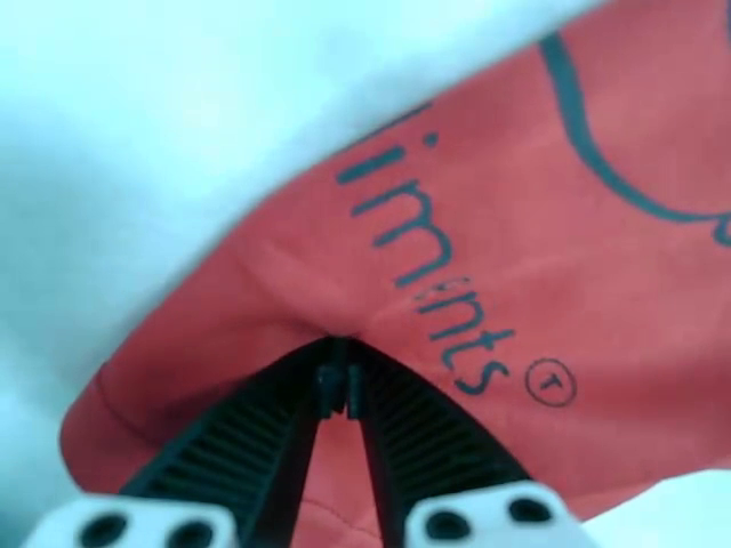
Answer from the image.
Estimate the distance from the camera to the point at x=541, y=520. Reply in plain English.

It's 7.6 centimetres away.

Estimate the distance from the camera to the point at x=458, y=142. Reply in plain English.

It's 10.6 centimetres away.

Estimate the distance from the camera to the point at x=328, y=383. Reply in plain English.

It's 11.5 centimetres away.

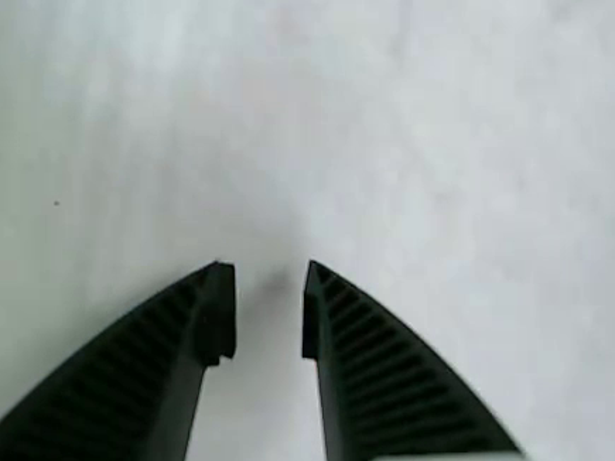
Estimate the distance from the camera to the point at x=239, y=85. Reply in plain English.

It's 13.2 centimetres away.

Estimate the distance from the camera to the point at x=10, y=289. Reply in plain English.

It's 13.8 centimetres away.

Estimate the distance from the camera to the point at x=516, y=348. Reply in plain English.

It's 13.7 centimetres away.

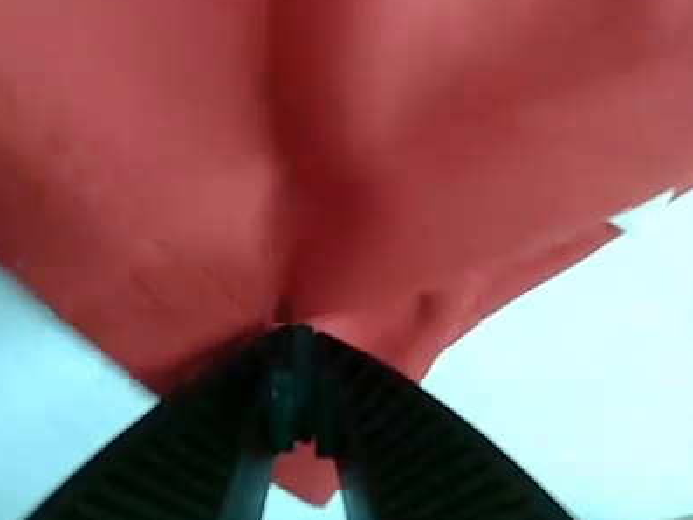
Estimate the distance from the camera to the point at x=449, y=212. Reply in plain English.

It's 12.6 centimetres away.

Estimate the distance from the camera to the point at x=397, y=503. Reply in plain English.

It's 9.4 centimetres away.

Estimate the distance from the camera to the point at x=585, y=384. Reply in plain English.

It's 16.1 centimetres away.

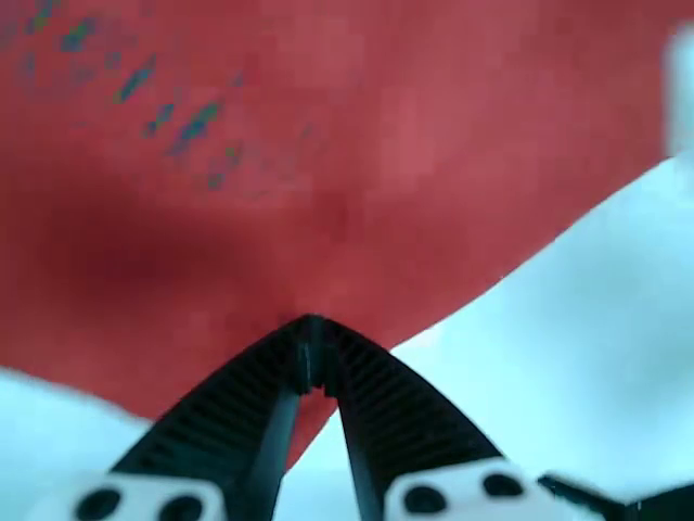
Estimate the distance from the camera to the point at x=410, y=461. Reply in plain English.

It's 8.3 centimetres away.

Estimate the distance from the camera to the point at x=509, y=404. Reply in plain English.

It's 18.5 centimetres away.

Estimate the distance from the camera to the point at x=673, y=99. Reply in plain English.

It's 12.8 centimetres away.

